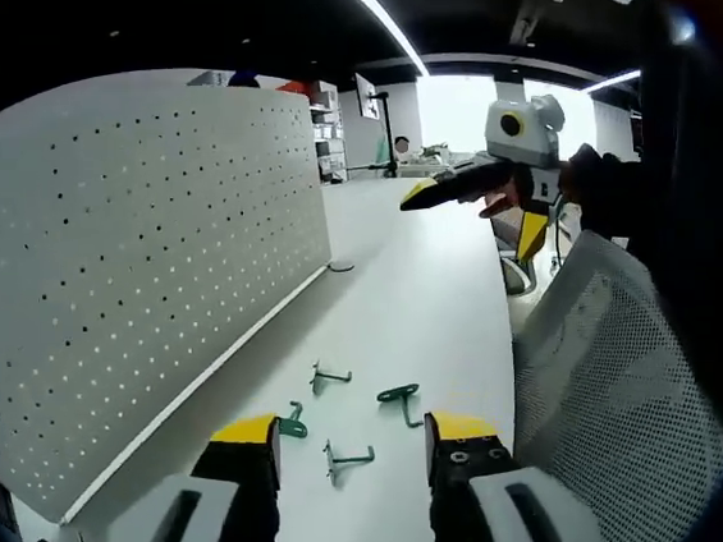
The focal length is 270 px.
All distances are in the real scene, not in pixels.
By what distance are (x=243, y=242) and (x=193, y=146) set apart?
15.6cm

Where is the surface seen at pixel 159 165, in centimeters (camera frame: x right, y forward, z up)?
(-22.0, 22.1, 12.2)

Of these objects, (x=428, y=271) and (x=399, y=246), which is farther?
(x=399, y=246)

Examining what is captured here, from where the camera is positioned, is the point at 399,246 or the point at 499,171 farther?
the point at 399,246

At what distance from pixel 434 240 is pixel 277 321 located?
441mm

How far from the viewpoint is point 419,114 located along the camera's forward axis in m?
5.034

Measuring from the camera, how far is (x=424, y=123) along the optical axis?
507.0 cm

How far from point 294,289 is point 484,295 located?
1.103 ft

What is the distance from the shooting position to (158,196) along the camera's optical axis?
8.96 inches

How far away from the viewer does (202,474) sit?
5.3 centimetres

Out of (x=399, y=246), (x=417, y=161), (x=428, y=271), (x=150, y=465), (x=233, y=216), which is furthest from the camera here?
(x=417, y=161)

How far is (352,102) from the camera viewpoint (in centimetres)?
516.5

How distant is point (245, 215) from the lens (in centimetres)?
35.8

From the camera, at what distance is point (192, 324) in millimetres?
287

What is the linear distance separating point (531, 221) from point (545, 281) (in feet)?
7.616

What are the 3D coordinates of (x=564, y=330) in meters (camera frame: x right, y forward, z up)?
(0.242, 0.248, -0.065)

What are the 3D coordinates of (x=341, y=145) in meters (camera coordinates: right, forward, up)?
(-0.359, 4.661, 2.353)

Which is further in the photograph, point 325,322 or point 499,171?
point 325,322

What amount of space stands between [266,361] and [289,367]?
0.126 ft

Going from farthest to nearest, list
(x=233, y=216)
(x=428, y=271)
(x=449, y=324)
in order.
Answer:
(x=428, y=271)
(x=449, y=324)
(x=233, y=216)

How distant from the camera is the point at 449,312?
15.53 inches

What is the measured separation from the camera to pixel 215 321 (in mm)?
323

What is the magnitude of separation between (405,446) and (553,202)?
0.258m
